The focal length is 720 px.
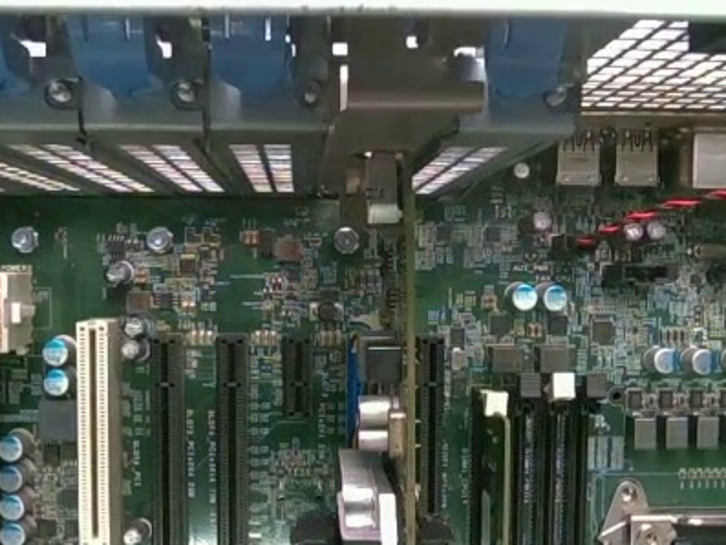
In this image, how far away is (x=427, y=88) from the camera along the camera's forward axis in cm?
11.4

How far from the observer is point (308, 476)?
0.228 m

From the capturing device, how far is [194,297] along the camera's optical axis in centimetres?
22.5

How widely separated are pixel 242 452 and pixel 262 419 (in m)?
0.012

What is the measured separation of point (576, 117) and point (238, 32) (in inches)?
2.30

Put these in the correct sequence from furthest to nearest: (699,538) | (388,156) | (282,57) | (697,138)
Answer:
(699,538), (697,138), (388,156), (282,57)

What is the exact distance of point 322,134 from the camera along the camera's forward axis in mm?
125

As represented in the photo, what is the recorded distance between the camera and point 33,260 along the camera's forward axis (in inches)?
8.68

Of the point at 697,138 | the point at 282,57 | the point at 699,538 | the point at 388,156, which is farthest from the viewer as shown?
the point at 699,538

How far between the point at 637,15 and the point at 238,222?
0.160m

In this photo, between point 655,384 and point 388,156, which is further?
point 655,384

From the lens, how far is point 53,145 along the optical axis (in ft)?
0.426

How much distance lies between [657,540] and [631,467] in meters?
0.024

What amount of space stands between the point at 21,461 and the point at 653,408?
203mm

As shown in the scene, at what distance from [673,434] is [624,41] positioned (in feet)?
0.459

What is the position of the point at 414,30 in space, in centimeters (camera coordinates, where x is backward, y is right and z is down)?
(-11.3, 0.8, -3.7)

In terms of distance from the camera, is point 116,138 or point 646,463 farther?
point 646,463

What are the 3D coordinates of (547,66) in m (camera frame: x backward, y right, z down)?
(-0.112, 0.028, -0.031)

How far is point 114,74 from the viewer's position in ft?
0.354

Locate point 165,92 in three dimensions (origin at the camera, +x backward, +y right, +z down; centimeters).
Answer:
(-11.7, -3.2, -2.9)

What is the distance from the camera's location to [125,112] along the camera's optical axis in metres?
0.117

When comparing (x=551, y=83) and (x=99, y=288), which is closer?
(x=551, y=83)

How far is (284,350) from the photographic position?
0.723 feet
